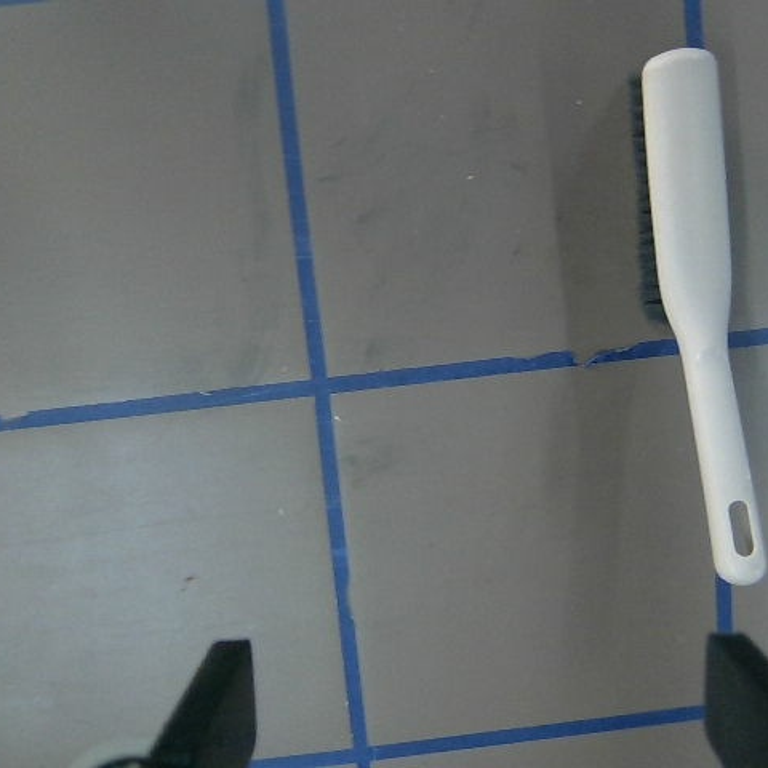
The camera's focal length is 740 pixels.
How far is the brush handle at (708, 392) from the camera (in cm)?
37.3
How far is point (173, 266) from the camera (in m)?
0.430
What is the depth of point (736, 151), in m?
0.431
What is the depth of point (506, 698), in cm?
47.3
